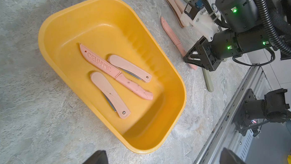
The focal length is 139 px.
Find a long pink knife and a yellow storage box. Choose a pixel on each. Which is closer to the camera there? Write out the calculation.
Long pink knife: pixel (170, 33), depth: about 39.1 cm
Yellow storage box: pixel (42, 38), depth: about 17.5 cm
Depths: 17.5 < 39.1
Closer to the camera: yellow storage box
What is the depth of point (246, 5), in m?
0.199
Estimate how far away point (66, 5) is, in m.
0.258
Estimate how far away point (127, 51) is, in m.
0.305
